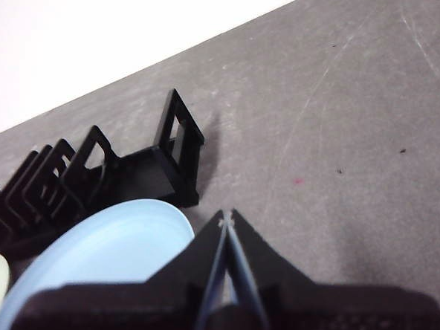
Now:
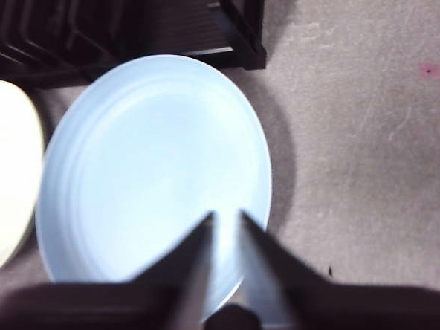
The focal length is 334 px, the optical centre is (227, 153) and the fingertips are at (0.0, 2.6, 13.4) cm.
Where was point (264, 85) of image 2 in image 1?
[197, 212]
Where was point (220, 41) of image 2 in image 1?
[166, 189]
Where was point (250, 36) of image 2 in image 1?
[185, 178]
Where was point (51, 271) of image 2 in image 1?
out of view
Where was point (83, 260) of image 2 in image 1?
out of view
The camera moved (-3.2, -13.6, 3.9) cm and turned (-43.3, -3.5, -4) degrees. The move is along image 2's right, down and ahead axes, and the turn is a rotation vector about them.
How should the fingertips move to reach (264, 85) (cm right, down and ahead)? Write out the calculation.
In image 1: (197, 212)
Lens distortion: small
Corrected for the turn = (197, 212) rotated by (43.3, 3.5, 4) degrees = (221, -68)
Disparity in y = -68 - 85 = -153 px
Pixels from centre = -68 - 153 = -221 px
Depth = (focal length * move down - pixels from centre * move ahead) / disparity = (334 * (-13.6) - (-221) * 3.9) / (-153) = (-4542.4 - (-861.9)) / (-153) = -3680.5 / (-153) = 24.1 cm
Right of the camera = (x - centre x) * depth / focal length = (264 - 227) * 24.1 / 334 = 2.7 cm
Down from the camera = (y - centre y) * depth / focal length = (85 - 153) * 24.1 / 334 = -4.9 cm
From the fingertips = (right, down, depth) - fingertips = (2.7, -4.9, 24.1) - (0.0, 2.6, 13.4) = (2.7, -7.5, 10.7) cm
Between the fingers? no
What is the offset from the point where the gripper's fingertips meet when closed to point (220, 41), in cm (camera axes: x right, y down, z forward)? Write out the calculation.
In image 1: (166, 189)
Lens distortion: small
Corrected for the turn = (166, 189) rotated by (43.3, 3.5, 4) degrees = (183, -104)
Disparity in y = -104 - 41 = -145 px
Pixels from centre = -104 - 153 = -257 px
Depth = (focal length * move down - pixels from centre * move ahead) / disparity = (334 * (-13.6) - (-257) * 3.9) / (-145) = (-4542.4 - (-1002.3)) / (-145) = -3540.1 / (-145) = 24.4 cm
Right of the camera = (x - centre x) * depth / focal length = (220 - 227) * 24.4 / 334 = -0.5 cm
Down from the camera = (y - centre y) * depth / focal length = (41 - 153) * 24.4 / 334 = -8.2 cm
From the fingertips = (right, down, depth) - fingertips = (-0.5, -8.2, 24.4) - (0.0, 2.6, 13.4) = (-0.5, -10.8, 11.0) cm
Between the fingers? no
